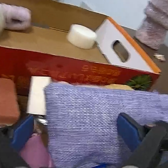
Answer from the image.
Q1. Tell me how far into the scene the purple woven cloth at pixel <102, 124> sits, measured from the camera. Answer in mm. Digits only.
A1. 155

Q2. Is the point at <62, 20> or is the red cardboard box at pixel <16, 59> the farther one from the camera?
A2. point at <62, 20>

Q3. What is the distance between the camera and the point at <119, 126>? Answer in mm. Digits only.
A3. 142

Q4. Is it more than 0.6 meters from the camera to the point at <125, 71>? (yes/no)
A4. No

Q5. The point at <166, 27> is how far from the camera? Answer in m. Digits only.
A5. 0.579

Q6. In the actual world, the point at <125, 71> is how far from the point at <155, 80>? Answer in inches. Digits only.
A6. 2.9

